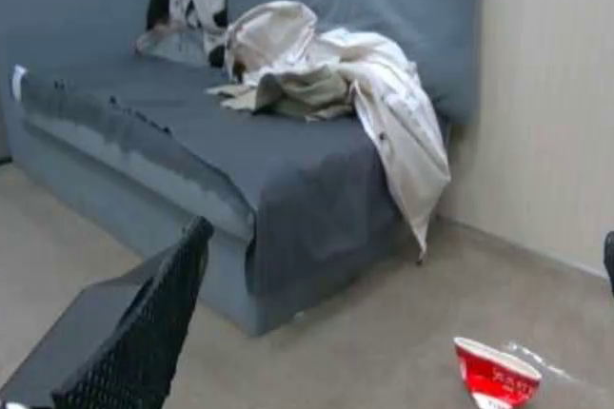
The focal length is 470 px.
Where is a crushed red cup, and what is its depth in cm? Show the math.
Pixel: (501, 380)
Edges: (461, 369), (532, 397)
Size in the image = sqrt((532 - 461)**2 + (397 - 369)**2) = 76 px
True size ~ 12.8 cm
Distance from the camera = focal length * true size / size in the image = 470 * 12.8 / 76 = 79.2 cm
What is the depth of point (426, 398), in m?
0.850
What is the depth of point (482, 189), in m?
1.387
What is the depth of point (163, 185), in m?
1.004
